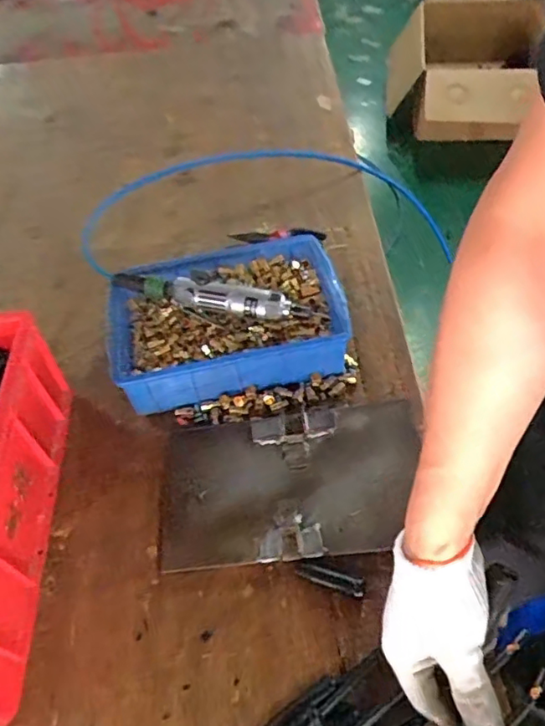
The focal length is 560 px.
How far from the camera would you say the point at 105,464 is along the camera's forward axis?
67.2cm

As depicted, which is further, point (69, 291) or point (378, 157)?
point (378, 157)

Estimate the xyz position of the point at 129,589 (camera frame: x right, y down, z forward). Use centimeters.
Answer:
(-14.9, 23.6, 57.7)

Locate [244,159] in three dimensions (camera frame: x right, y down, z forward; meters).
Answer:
(-0.047, -0.350, 0.962)

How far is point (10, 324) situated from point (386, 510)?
18.39 inches

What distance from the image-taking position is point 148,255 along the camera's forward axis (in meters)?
0.962

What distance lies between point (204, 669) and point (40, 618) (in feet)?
0.586

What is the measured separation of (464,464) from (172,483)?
0.362 meters

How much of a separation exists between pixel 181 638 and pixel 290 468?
8.09 inches

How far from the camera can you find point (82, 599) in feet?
1.890

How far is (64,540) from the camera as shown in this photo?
0.617 m

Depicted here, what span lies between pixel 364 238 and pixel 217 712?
675 millimetres

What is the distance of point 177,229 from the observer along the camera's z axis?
965 millimetres

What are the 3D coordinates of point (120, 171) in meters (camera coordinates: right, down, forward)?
(-0.329, -0.417, 1.216)

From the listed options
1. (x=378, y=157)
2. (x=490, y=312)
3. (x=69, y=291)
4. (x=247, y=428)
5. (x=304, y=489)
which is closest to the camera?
(x=490, y=312)

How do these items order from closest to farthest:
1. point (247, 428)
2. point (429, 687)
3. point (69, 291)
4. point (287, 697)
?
point (429, 687)
point (287, 697)
point (247, 428)
point (69, 291)

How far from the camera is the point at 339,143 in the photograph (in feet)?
3.807

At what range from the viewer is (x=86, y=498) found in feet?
2.130

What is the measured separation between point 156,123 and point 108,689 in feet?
3.343

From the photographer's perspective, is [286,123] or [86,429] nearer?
[86,429]

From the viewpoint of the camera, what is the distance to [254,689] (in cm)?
50.6

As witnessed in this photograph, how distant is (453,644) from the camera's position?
0.397 m

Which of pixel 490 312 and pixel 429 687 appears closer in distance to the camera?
pixel 490 312
